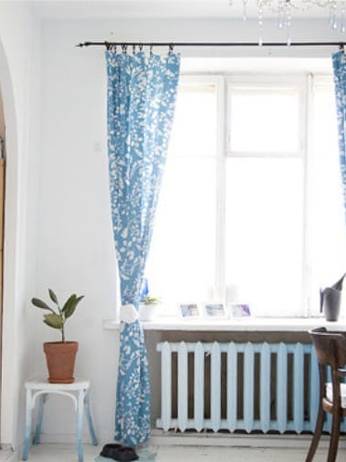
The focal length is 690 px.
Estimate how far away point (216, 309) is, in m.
4.78
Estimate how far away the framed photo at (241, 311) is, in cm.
476.6
